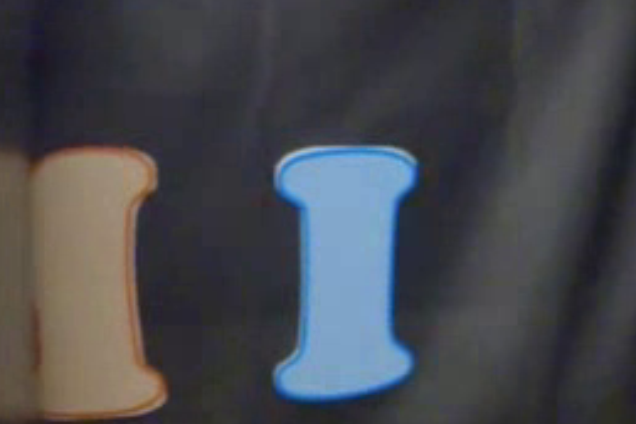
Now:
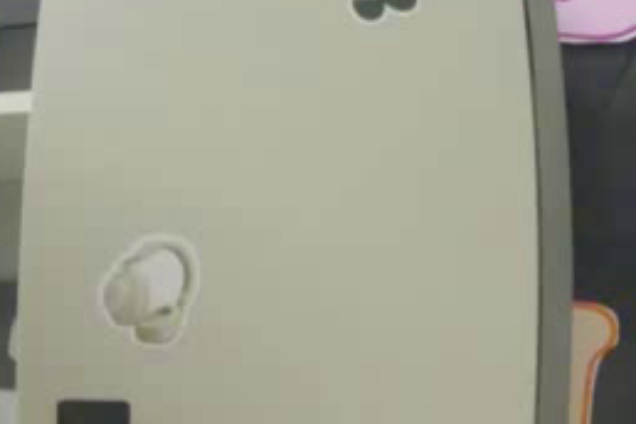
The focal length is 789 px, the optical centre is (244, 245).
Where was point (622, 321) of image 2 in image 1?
[160, 167]
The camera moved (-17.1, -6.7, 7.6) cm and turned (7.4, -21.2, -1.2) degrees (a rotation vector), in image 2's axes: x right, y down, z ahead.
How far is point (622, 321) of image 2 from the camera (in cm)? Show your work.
Match in image 1: (160, 167)
Lens distortion: too large to triangulate
Estimated depth ~ 75.6 cm
